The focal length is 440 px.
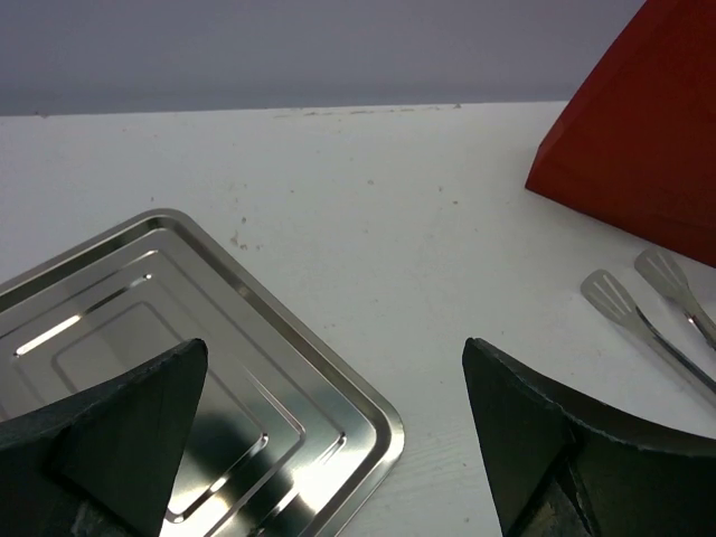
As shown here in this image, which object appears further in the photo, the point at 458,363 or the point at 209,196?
the point at 209,196

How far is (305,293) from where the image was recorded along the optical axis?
0.430 meters

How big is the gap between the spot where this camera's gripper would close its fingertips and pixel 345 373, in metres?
0.243

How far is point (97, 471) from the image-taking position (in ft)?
0.268

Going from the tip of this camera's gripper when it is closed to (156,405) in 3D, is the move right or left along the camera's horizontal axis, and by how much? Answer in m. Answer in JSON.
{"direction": "left", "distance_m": 0.042}

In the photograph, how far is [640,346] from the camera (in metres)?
0.448

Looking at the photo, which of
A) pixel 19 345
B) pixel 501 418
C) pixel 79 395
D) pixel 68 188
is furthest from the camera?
pixel 68 188

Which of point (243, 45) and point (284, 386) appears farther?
point (243, 45)

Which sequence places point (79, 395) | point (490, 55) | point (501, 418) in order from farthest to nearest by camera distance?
point (490, 55), point (501, 418), point (79, 395)

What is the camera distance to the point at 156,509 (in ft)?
0.346

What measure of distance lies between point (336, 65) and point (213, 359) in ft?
1.433

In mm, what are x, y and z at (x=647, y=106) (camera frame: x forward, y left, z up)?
(423, -277, 162)

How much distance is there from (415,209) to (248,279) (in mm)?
214

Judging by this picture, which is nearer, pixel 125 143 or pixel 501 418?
pixel 501 418

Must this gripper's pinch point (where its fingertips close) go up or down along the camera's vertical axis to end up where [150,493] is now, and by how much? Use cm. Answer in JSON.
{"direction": "down", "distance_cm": 2.8}

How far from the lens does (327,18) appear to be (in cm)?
55.0

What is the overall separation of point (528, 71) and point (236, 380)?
648 millimetres

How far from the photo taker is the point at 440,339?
1.378 feet

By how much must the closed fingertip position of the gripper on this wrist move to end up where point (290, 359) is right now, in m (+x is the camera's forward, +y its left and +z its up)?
(0.237, 0.058, -0.053)

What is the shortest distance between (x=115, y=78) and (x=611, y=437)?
2.116 feet

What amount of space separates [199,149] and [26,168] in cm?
18.4

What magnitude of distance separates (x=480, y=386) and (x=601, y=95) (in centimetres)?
42.7

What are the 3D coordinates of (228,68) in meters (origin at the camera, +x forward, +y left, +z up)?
(0.566, 0.178, 0.266)

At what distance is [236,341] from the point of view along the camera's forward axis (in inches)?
15.30

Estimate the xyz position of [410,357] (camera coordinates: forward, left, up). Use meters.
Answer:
(0.405, -0.042, -0.079)

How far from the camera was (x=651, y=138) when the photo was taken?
0.442m

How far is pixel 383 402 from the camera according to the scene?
36.8 centimetres
